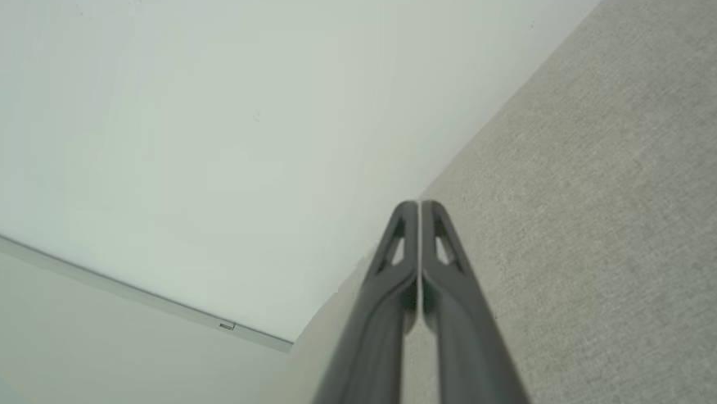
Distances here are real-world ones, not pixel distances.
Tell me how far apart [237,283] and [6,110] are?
565 mm

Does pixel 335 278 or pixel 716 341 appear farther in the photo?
pixel 335 278

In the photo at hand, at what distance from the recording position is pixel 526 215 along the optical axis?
280mm

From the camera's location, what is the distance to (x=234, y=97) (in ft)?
2.33

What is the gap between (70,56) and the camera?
72.2cm

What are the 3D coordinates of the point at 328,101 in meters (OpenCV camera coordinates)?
(-0.049, -0.170, 0.679)

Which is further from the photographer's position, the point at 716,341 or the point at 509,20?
the point at 509,20

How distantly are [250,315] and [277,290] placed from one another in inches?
5.70

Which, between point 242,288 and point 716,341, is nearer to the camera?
point 716,341

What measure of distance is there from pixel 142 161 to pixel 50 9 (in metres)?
0.29

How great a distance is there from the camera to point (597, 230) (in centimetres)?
21.4

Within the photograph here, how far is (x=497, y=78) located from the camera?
59.4cm

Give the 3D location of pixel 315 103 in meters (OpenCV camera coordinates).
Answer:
(-0.071, -0.167, 0.686)

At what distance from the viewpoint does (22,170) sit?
91.1 centimetres

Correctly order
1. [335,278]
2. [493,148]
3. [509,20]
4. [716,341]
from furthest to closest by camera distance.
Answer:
[335,278] > [509,20] > [493,148] > [716,341]

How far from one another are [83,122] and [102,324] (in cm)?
47.0

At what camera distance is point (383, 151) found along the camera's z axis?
715 millimetres

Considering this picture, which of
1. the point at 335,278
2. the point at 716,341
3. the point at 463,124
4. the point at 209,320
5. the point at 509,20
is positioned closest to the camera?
the point at 716,341

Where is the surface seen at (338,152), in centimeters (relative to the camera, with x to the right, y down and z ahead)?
(-3.5, -9.2, 73.4)

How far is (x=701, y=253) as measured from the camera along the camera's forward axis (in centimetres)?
15.7

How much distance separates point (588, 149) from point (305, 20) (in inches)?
19.16

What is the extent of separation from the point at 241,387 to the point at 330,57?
85.7 centimetres

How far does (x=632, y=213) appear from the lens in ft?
0.65
